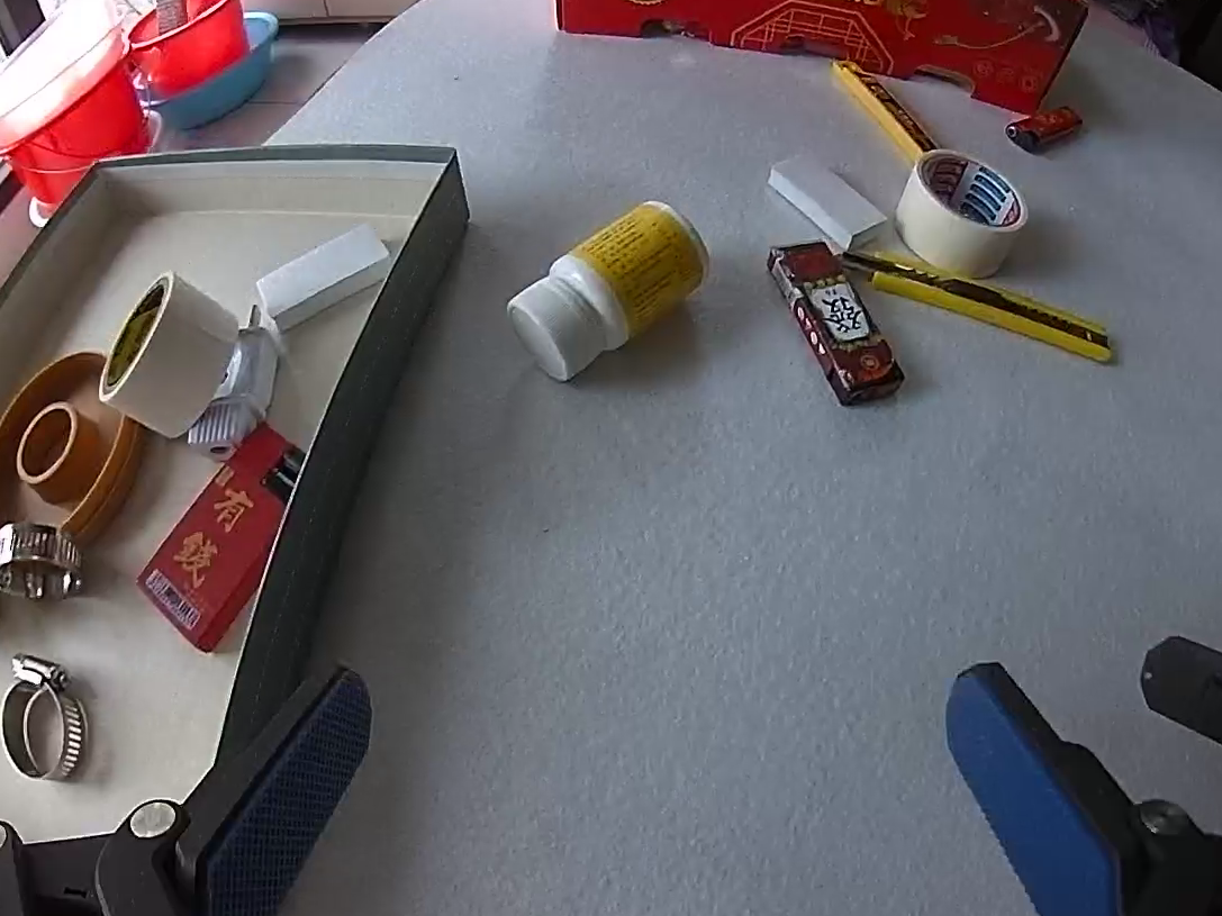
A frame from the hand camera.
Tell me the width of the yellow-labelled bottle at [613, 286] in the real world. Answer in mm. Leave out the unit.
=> 36
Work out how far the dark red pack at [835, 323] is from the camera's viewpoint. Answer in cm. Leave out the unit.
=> 23.1
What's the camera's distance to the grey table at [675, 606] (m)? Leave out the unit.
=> 0.195
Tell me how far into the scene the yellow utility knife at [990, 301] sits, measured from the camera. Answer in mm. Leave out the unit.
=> 247
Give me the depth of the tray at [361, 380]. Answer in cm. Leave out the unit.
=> 19.0
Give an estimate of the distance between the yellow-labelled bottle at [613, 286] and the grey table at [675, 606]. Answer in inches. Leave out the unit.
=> 3.8
